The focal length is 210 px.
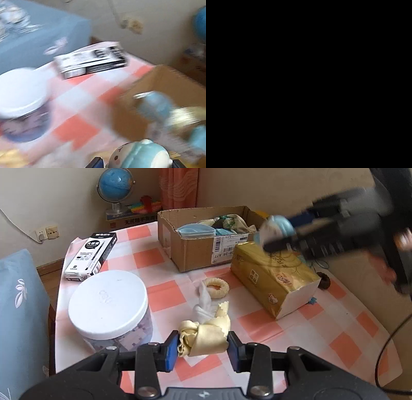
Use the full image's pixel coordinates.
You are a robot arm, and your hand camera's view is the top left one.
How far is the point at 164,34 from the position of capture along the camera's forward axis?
4.247 feet

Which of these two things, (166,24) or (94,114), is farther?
(166,24)

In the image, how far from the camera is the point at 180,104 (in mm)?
368

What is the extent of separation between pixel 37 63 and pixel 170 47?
854mm

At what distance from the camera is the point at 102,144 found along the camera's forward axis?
0.31 metres

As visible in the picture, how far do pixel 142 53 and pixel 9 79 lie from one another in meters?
1.25

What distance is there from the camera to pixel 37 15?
0.94m

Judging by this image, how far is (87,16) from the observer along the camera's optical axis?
1632 millimetres

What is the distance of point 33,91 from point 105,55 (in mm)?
233

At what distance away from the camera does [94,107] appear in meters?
0.37

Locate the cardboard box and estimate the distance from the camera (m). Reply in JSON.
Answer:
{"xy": [172, 90], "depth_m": 0.369}

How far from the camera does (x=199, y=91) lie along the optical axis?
0.34 meters

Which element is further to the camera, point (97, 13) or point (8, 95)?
point (97, 13)

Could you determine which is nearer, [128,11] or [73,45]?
[73,45]

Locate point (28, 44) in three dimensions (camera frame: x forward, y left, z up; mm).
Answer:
(769, 290, 156)

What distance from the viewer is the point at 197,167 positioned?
0.23m

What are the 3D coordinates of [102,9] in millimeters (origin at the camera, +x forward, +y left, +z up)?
(1515, 19, 560)

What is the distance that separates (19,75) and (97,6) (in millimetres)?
1346
